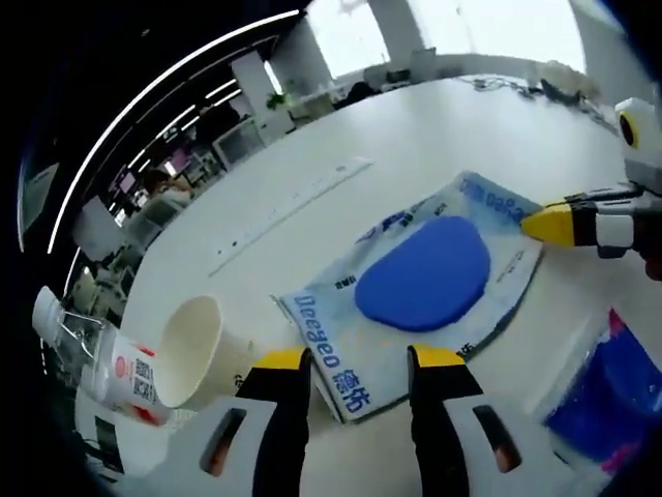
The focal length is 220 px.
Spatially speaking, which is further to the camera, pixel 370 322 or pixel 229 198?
pixel 229 198

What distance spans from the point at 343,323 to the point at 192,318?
0.329 ft

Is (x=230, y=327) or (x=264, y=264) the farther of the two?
(x=264, y=264)

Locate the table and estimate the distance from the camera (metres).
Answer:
(414, 135), 0.347 metres

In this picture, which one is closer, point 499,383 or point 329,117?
point 499,383

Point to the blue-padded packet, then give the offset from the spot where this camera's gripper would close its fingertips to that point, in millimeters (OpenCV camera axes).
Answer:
(414,285), offset (44, -30, 20)

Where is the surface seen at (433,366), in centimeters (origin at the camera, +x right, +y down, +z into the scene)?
(3.5, 4.8, 8.3)

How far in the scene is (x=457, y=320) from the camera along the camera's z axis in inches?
4.82

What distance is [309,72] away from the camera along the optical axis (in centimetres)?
335.7

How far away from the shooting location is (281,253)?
0.241 m

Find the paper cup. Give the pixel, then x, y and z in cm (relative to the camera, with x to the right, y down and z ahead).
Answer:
[191, 352], at (-9.1, 5.5, 9.0)

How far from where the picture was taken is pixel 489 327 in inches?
4.17

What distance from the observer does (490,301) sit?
118 millimetres

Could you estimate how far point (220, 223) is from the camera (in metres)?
0.381

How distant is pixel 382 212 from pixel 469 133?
25.2 centimetres

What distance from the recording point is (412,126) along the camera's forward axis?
0.381 meters

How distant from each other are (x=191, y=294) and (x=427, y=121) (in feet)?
1.765

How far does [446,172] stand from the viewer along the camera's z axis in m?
0.241

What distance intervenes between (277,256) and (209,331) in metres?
0.152

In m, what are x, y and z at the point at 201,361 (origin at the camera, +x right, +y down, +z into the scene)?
(-0.081, 0.057, 0.086)
